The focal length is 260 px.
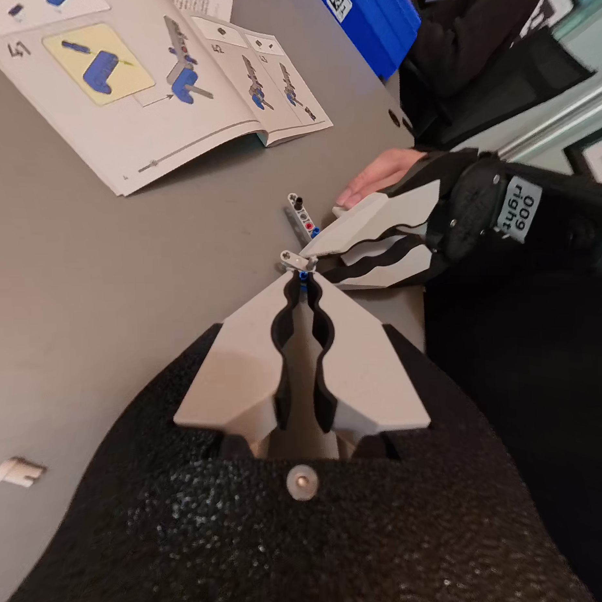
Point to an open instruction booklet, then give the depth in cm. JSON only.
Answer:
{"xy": [128, 92], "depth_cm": 13.5}

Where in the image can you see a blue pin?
(303, 275)

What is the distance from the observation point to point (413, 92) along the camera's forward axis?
0.799 metres

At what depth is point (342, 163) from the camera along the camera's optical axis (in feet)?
0.943

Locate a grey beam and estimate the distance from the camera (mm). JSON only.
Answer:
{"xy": [301, 217], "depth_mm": 190}

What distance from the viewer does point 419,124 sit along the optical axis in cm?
85.6

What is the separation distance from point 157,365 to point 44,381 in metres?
0.035

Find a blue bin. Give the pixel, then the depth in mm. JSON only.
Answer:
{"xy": [371, 25], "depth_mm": 479}

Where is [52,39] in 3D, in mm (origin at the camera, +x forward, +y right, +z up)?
(124, -115, 121)

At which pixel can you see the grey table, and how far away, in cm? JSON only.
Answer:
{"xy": [94, 294], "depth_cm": 11.0}

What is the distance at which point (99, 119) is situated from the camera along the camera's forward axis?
0.128m

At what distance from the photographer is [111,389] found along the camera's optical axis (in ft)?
0.338

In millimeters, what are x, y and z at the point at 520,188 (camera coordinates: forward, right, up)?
(179, 152, 78)

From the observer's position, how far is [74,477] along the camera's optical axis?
0.292ft

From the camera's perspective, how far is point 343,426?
0.229 ft

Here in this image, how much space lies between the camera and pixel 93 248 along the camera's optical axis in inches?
4.52

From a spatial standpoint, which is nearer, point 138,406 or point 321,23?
point 138,406

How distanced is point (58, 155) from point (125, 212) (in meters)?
0.033

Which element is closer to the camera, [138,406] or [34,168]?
[138,406]

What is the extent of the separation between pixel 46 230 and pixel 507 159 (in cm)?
416.1

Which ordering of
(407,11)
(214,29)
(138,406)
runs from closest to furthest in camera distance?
(138,406) < (214,29) < (407,11)

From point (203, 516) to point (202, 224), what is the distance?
5.55 inches

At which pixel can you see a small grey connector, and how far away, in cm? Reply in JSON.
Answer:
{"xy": [291, 260], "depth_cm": 16.0}
